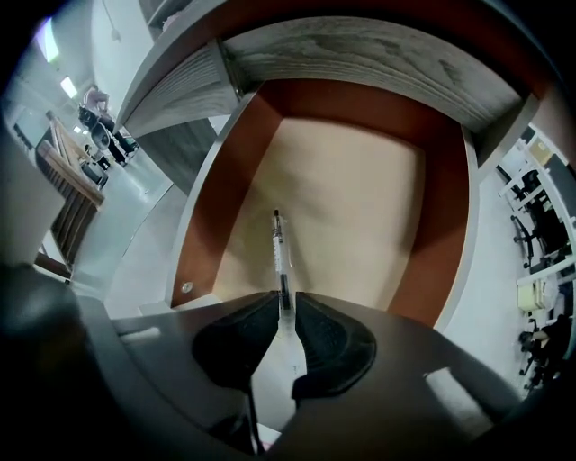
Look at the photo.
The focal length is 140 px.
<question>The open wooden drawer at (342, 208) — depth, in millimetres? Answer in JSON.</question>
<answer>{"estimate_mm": 118}</answer>
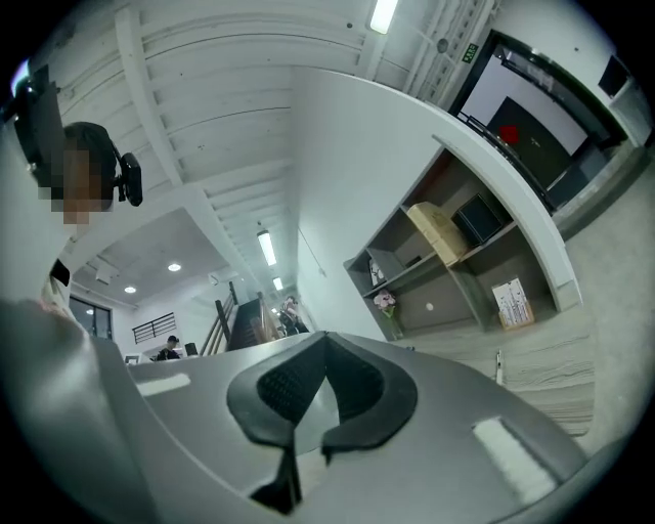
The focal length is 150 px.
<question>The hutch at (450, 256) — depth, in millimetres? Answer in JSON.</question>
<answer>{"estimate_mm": 403}</answer>
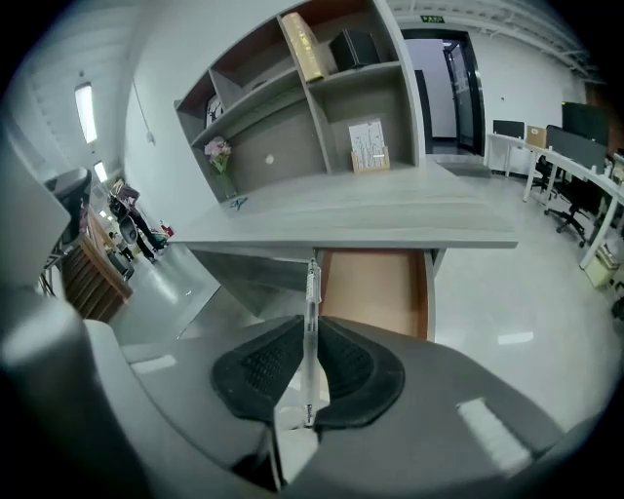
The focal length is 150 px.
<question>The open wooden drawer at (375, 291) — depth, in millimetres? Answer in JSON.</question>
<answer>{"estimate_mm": 255}</answer>
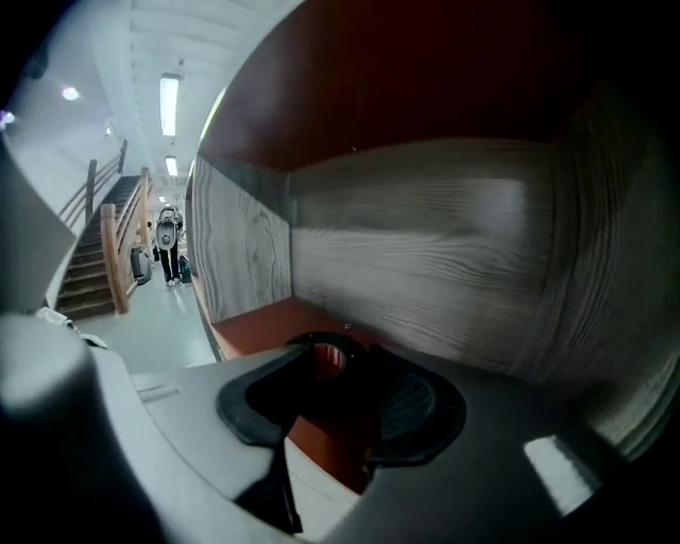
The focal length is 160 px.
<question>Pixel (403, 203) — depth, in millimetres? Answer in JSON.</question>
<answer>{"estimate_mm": 136}</answer>
